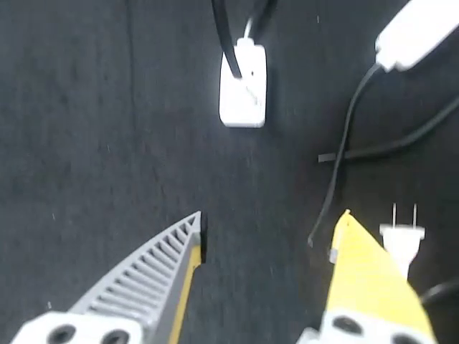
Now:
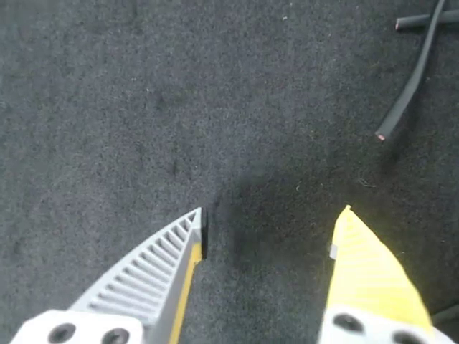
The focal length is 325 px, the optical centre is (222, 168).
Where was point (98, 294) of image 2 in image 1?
on the gripper
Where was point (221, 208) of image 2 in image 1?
[224, 287]
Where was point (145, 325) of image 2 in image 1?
on the gripper
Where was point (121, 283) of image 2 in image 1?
on the gripper
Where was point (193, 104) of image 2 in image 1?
hidden
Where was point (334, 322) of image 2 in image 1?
on the gripper
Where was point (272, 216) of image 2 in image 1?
[259, 289]
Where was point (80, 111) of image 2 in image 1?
[126, 233]
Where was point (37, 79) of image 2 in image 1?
[96, 216]
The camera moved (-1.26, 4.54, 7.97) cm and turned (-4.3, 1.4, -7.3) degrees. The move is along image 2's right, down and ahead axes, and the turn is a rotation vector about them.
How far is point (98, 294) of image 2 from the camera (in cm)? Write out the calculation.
Same point in image 1: it moves with the camera, so can't triangulate
Estimated depth ≈ 8.5 cm
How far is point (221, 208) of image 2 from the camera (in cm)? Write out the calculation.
Same point in image 1: (224, 287)
Lens distortion: small
With the camera's turn undone = (224, 287) rotated by (4.3, -1.4, 7.3) degrees = (203, 259)
Disparity in y = 259 − 208 = 51 px
Pixels from centre = 259 − 168 = 91 px
Depth = (focal length × move down − pixels from centre × move ahead) / disparity = (325 × 4.54 − 91 × 7.97) / 51 = (1475.5 − 725.27) / 51 = 750.23 / 51 = 14.7 cm
